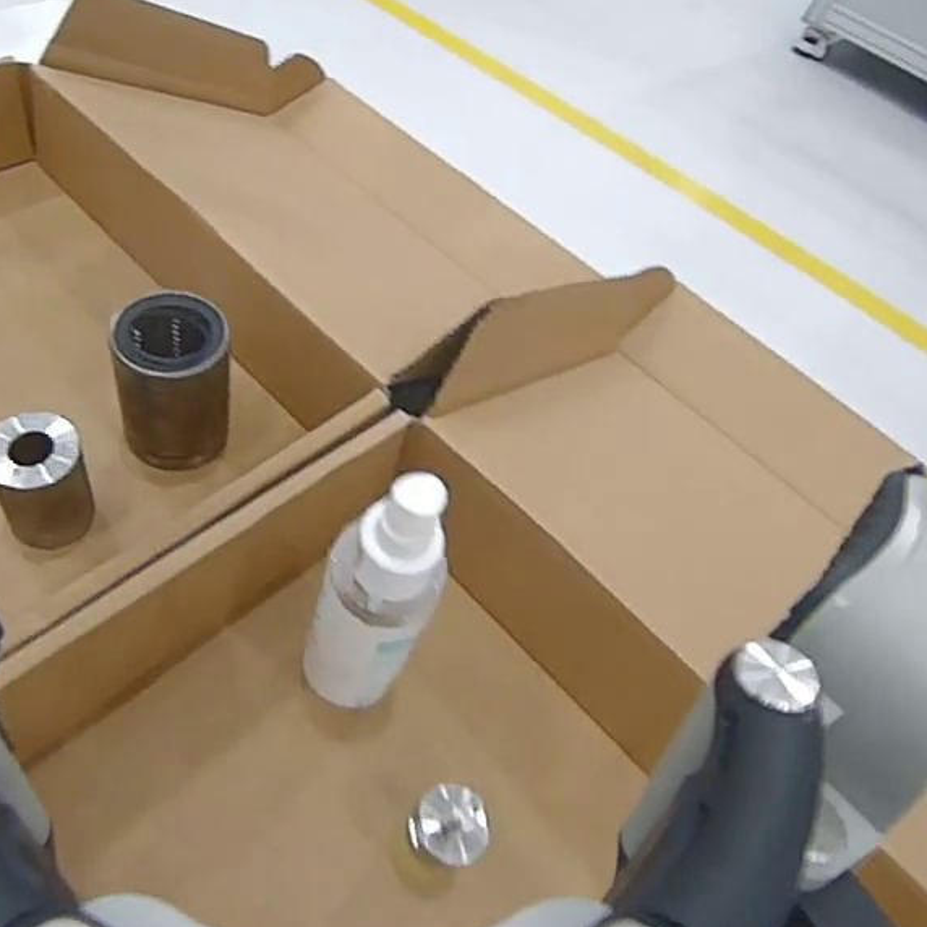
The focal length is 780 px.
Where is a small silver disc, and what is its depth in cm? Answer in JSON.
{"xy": [451, 828], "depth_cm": 25.6}
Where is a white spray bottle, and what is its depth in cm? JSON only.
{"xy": [375, 605], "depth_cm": 25.0}
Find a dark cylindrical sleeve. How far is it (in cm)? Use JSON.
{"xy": [166, 376], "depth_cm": 32.3}
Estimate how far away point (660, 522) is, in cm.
34.9
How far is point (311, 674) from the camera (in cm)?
31.4
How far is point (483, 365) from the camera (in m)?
0.35
